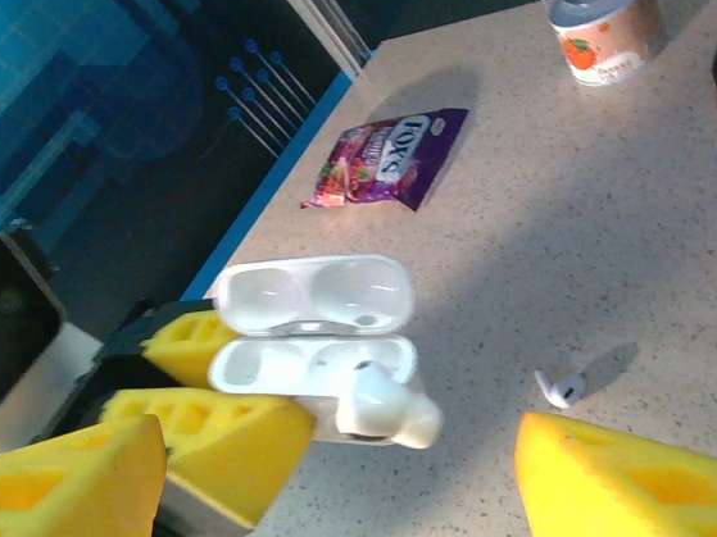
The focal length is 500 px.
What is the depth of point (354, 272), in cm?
13.4
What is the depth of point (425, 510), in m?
0.311
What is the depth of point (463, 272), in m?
0.404
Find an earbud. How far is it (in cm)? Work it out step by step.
Position in the image: (565, 394)
Endpoints: (540, 387), (583, 393)
Apparent size = √((583 - 540)² + (393 - 387)²) = 43 px
Real size ≈ 2.4 cm
Depth = focal length × real size / apparent size = 500 × 2.4 / 43 = 27.9 cm
